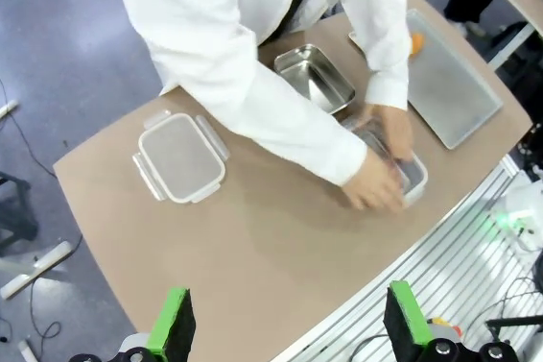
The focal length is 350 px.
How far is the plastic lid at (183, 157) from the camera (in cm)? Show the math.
Physical span ≈ 13.6 cm
Edges: (154, 177), (208, 141)
Apparent span = √((208 - 154)² + (177 - 141)²) = 65 px
Depth = focal length × physical span / apparent span = 350 × 13.6 / 65 = 73.2 cm
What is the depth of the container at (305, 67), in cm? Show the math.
Physical span ≈ 18.6 cm
Edges: (288, 52), (346, 105)
Apparent span = √((346 - 288)² + (105 - 52)²) = 79 px
Depth = focal length × physical span / apparent span = 350 × 18.6 / 79 = 82.4 cm
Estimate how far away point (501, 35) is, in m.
2.06
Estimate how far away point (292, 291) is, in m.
0.65
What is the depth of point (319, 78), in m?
0.81
